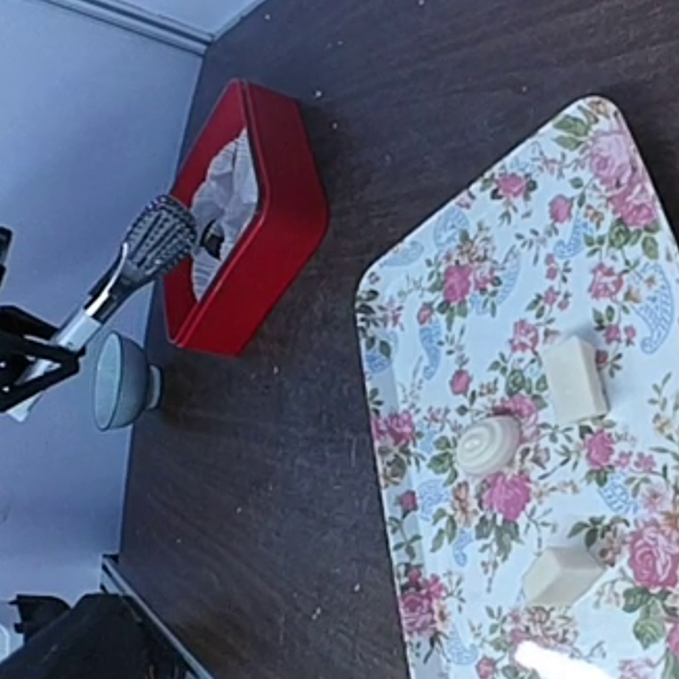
Q1. Which way, right or left, must a person slide the rose-printed tray at 559,248 in this image to put it in line with the gripper?
A. left
B. right
A1. A. left

Q2. Taking the red box at 277,243 as the fixed target, in which direction, right or left, must the rose-printed tray at 559,248 travel within the frame?
A. left
B. right
A2. A. left

Q3. Okay, so there's the red box at 277,243. Is the rose-printed tray at 559,248 farther from the camera than that, or closer?
A. closer
B. farther
A3. A. closer

